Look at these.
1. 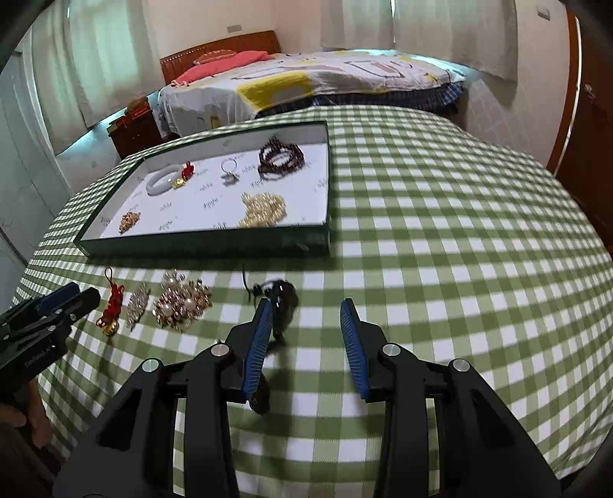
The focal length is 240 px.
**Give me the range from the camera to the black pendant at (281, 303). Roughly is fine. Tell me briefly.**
The camera is 0.15 meters from the black pendant at (281, 303).

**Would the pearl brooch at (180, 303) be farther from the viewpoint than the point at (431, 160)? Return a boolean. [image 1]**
False

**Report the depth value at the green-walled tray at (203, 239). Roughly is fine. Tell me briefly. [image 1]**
The green-walled tray at (203, 239) sits about 0.17 meters away.

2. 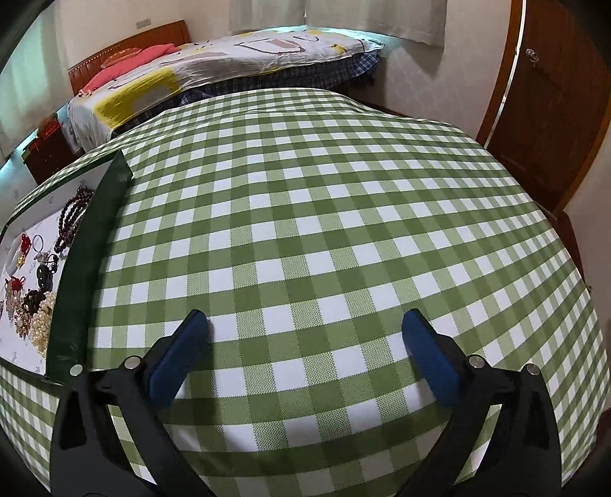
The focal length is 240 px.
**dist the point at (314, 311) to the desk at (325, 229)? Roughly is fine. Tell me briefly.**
Close to 0.05 meters.

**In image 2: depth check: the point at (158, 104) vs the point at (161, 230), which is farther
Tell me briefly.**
The point at (158, 104) is deeper.

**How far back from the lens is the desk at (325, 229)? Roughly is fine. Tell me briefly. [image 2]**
About 0.15 meters from the camera.

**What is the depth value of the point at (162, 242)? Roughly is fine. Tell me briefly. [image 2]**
The point at (162, 242) sits about 0.14 meters away.

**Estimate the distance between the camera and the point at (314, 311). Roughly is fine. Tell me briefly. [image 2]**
That's 0.12 meters.

